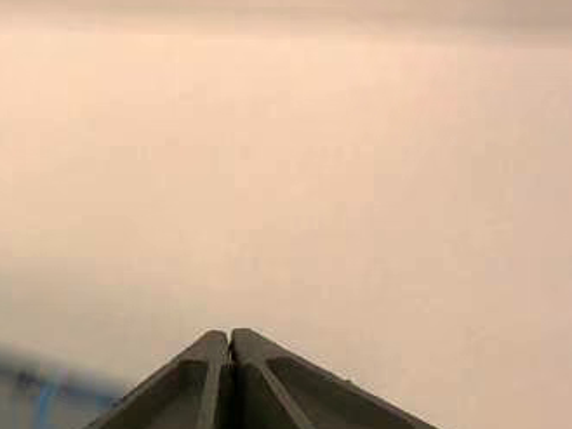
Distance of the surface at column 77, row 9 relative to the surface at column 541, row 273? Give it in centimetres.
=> 47 cm
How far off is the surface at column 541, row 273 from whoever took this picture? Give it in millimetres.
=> 473 mm, roughly.
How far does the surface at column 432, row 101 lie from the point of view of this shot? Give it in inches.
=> Depth: 22 in.
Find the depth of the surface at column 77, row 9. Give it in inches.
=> The camera is 27 in from the surface at column 77, row 9.
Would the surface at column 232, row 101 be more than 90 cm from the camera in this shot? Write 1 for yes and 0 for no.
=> 0
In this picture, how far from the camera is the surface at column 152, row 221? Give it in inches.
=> I'd estimate 21 in.
